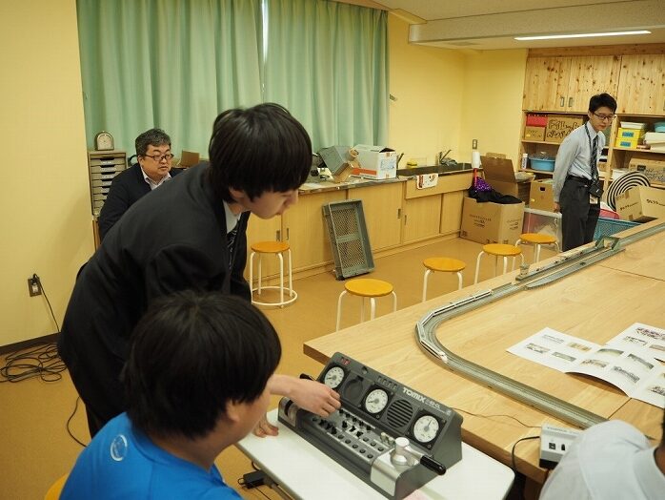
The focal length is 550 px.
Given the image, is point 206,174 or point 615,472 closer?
point 615,472

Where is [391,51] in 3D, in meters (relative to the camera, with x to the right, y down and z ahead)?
(0.62, -2.11, 5.80)

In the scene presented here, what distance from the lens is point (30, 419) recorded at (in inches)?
104

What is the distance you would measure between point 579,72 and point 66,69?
5.09m

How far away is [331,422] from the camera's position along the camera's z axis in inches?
50.4

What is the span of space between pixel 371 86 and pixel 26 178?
11.3 feet

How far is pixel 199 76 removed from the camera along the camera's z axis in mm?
4230

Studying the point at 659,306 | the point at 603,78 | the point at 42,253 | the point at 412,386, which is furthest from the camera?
the point at 603,78

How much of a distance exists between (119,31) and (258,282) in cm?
204

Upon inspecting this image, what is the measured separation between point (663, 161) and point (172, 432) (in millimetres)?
6057

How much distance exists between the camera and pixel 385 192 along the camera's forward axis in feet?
16.9

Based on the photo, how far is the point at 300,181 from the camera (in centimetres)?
118

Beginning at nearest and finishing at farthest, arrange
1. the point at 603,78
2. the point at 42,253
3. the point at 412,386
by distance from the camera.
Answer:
the point at 412,386 < the point at 42,253 < the point at 603,78

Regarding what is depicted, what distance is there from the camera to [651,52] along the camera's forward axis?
5.39m

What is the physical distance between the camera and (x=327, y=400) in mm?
1285

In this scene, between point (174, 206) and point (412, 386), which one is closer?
point (174, 206)

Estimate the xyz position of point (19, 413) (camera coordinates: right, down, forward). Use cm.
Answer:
(-154, 80, 268)

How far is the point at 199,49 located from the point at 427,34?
2611 mm

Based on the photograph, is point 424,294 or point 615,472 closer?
point 615,472

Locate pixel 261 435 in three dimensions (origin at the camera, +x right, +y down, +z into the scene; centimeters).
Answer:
(-17, 44, 129)

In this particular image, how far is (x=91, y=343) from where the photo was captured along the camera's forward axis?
1297 millimetres

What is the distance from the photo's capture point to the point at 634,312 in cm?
209

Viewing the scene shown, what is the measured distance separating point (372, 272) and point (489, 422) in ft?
11.7
